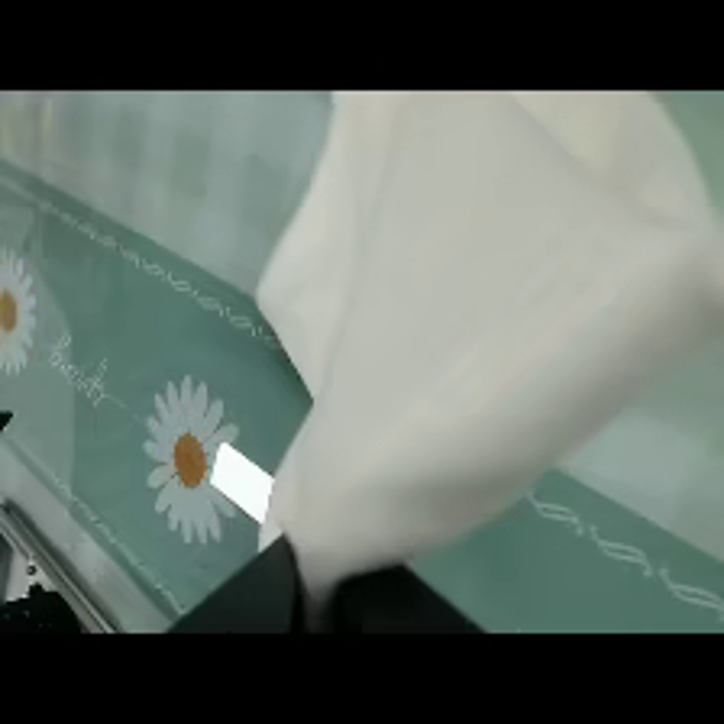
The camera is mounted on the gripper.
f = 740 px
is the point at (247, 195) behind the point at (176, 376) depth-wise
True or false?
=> False
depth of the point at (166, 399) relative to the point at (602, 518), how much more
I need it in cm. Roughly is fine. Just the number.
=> 23
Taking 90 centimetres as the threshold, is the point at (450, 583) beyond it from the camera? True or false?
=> False
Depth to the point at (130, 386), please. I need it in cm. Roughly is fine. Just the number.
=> 60
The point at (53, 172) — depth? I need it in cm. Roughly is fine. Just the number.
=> 64
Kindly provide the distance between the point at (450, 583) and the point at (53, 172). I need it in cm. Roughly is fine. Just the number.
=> 49
